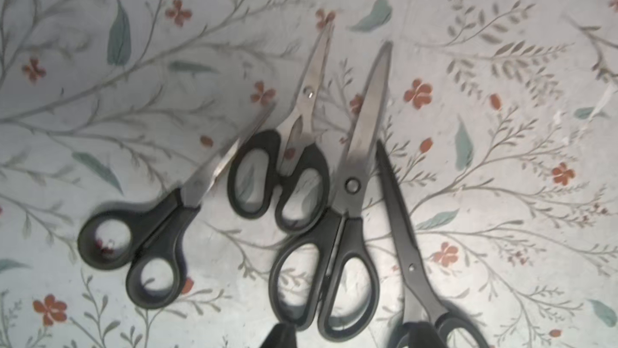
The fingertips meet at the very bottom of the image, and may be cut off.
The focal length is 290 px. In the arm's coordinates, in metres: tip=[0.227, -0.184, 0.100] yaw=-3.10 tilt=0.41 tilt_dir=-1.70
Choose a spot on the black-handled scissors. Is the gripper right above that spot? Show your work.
Black-handled scissors: at (448, 318)
Where the gripper would land: (339, 254)
Gap right in the picture ≈ 0.067 m
Gap up in the picture ≈ -0.040 m
Picture right, in the arm's axes = (cos(yaw), sin(yaw)) = (cos(-3.10), sin(-3.10)) = (-0.999, -0.042)
Picture up, in the arm's axes = (-sin(yaw), cos(yaw)) = (0.042, -0.999)
Move = gap right * picture right + gap up * picture up = 0.067 * (-0.999, -0.042) + (-0.040) * (0.042, -0.999) = (-0.069, 0.037) m
Goal = tip + move = (0.227, -0.184) + (-0.069, 0.037) = (0.158, -0.147) m
Length of the move = sqrt((-0.069)^2 + 0.037^2) = 0.078 m
Lined up (within 0.02 m)? 0.078 >= 0.02, so no
